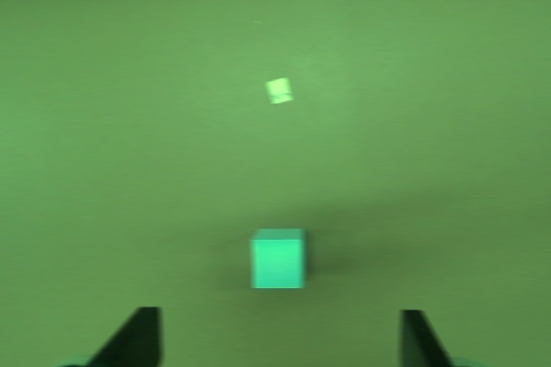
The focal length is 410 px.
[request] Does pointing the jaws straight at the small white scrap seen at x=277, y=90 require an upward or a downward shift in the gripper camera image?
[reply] up
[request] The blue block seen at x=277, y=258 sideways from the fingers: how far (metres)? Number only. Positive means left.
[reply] 0.028
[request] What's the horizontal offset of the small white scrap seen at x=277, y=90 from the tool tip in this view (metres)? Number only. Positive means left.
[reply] 0.031
